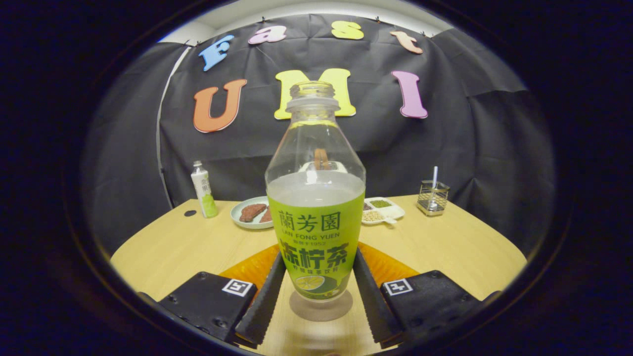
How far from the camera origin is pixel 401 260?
245 millimetres

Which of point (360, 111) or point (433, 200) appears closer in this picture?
point (433, 200)

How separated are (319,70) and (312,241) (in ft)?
2.46

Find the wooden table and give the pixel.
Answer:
(163,252)

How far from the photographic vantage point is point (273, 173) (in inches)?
3.42

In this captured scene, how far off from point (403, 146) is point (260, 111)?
63.3 cm

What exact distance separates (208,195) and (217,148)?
291mm

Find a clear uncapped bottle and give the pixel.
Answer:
(317, 222)

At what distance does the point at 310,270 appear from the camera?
0.297 feet

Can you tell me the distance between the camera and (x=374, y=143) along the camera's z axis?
0.61 m

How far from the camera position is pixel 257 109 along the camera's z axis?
56.3cm

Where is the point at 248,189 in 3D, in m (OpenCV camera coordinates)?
(-0.314, 0.038, 0.639)

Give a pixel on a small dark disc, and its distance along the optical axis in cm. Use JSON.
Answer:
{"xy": [190, 212], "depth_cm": 45.8}

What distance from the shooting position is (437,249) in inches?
9.75

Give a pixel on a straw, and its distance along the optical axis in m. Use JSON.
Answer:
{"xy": [435, 175], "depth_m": 0.435}

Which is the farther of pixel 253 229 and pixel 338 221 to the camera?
pixel 253 229

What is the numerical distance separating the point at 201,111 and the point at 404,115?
0.96 meters

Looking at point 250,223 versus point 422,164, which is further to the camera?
point 422,164

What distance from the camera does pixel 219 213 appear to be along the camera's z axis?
0.48 m

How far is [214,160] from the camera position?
0.60 metres

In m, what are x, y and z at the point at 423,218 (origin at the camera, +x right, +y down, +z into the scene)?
(0.314, 0.130, 0.404)
